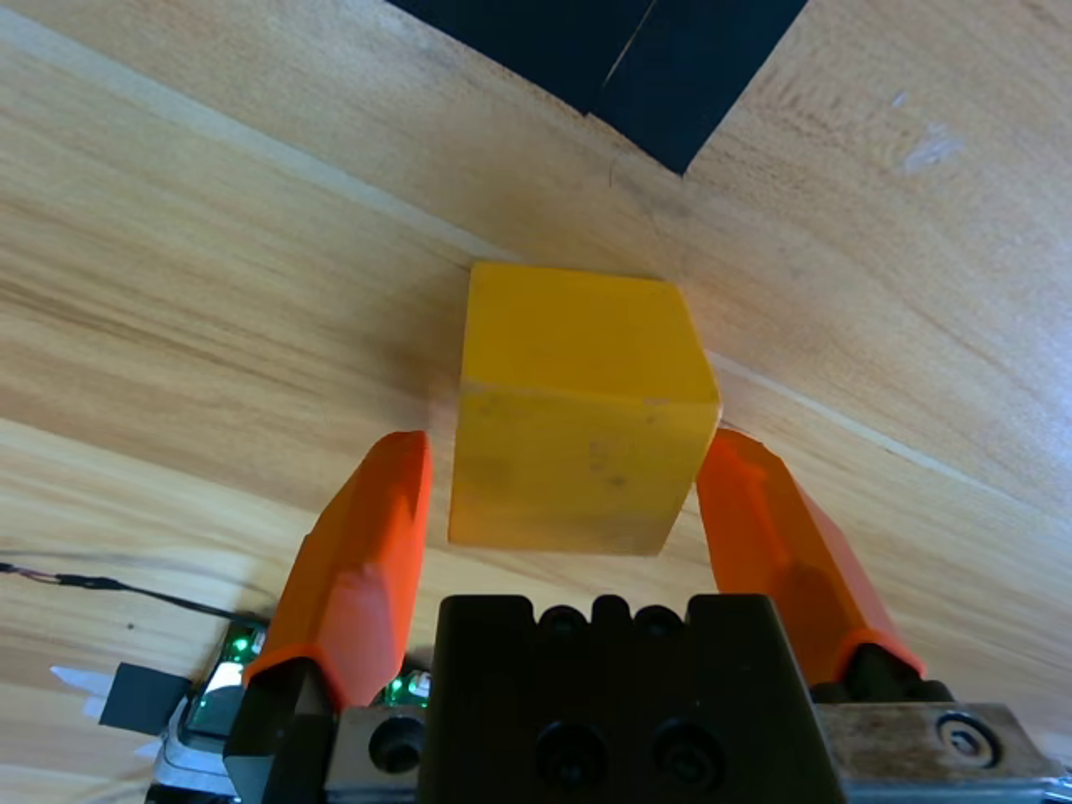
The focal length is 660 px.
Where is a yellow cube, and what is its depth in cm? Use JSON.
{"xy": [593, 406], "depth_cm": 10.0}
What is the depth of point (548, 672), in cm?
7.2
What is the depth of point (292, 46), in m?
0.100
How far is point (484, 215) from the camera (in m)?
0.119
